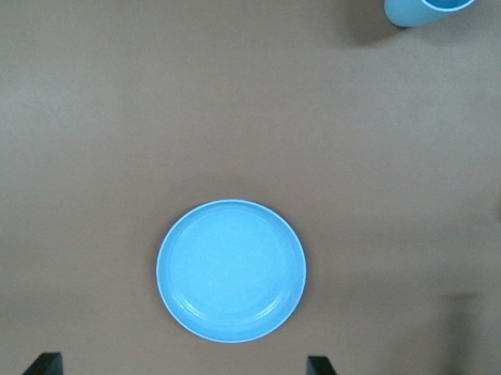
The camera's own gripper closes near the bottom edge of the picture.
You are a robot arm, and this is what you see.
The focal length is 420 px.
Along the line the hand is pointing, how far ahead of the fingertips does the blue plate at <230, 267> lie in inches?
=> approximately 15.7 inches
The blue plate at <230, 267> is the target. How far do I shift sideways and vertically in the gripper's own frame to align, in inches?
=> right by 1.4 inches / down by 2.3 inches
